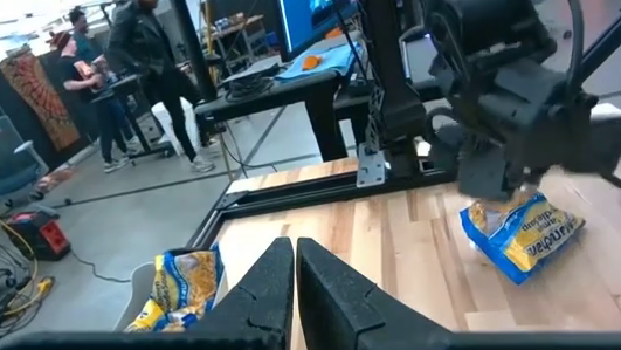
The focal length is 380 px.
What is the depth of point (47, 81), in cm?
463.0
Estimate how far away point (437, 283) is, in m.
0.457
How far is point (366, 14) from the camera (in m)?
0.539
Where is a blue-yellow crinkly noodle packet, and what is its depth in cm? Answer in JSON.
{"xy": [524, 233], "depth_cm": 41.1}
